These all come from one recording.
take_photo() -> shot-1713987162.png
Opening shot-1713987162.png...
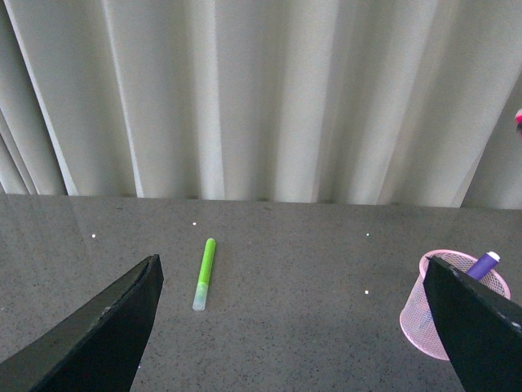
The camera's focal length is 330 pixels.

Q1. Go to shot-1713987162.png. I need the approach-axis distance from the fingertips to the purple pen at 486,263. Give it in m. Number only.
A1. 0.172

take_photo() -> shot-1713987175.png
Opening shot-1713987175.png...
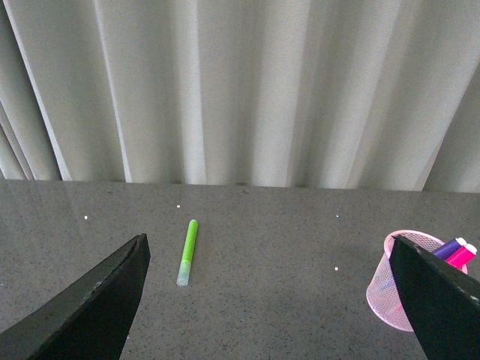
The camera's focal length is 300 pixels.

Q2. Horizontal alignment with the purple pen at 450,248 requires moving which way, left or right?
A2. right

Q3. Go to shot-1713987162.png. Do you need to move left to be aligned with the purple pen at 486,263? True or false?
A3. false

